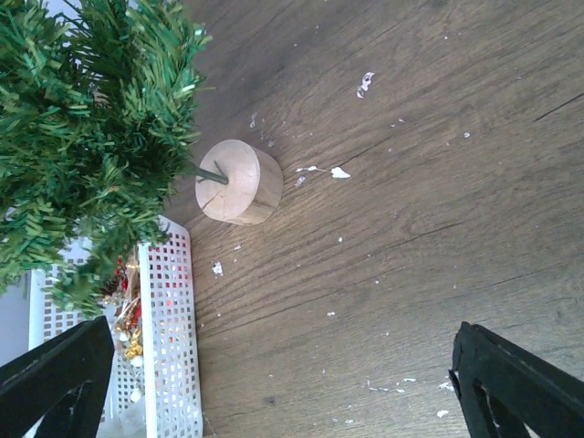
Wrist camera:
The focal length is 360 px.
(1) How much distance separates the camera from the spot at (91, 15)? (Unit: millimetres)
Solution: Its depth is about 201 millimetres.
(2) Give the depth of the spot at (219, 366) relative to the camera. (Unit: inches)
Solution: It's roughly 17.6 inches from the lens.
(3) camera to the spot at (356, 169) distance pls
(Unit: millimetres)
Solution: It's 377 millimetres away.
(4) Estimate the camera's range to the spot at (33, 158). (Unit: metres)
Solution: I'd estimate 0.182 metres.
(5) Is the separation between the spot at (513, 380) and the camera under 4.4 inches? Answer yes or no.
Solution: Yes.
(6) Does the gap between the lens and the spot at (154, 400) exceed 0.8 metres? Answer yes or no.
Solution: No.
